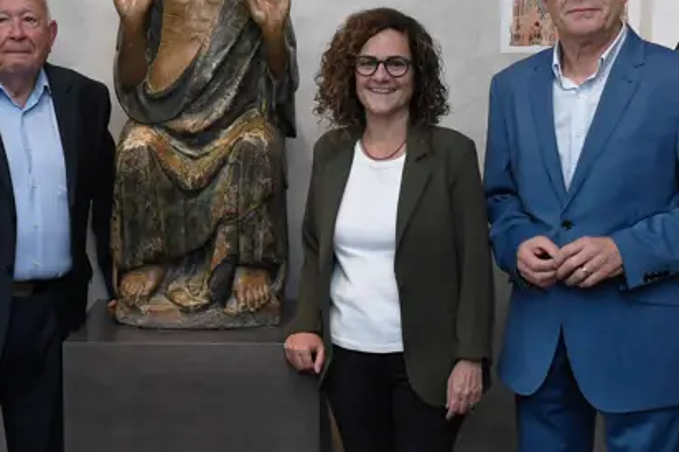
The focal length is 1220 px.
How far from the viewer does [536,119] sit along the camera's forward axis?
3.06 metres

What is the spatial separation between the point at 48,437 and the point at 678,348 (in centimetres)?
169

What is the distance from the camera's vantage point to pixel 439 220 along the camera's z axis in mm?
3035

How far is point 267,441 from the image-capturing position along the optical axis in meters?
3.20

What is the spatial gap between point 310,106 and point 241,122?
0.66m

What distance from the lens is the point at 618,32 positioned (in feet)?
9.95

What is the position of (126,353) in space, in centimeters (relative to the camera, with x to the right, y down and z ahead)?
(-56, 34, 317)

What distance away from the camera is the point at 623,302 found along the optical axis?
2.95 meters

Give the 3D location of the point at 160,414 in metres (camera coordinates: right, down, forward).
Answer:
(-0.47, 0.50, 3.18)

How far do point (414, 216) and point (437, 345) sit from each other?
12.6 inches

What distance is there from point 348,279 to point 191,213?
57 cm

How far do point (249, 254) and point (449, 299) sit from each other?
648mm

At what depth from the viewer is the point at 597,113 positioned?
297cm

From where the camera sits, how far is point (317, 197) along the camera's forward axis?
10.3 feet

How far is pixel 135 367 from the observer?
3.17 m

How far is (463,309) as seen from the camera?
305 centimetres

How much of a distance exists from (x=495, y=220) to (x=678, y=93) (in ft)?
1.74

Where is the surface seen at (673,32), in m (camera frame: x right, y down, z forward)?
(1.06, -0.62, 4.07)
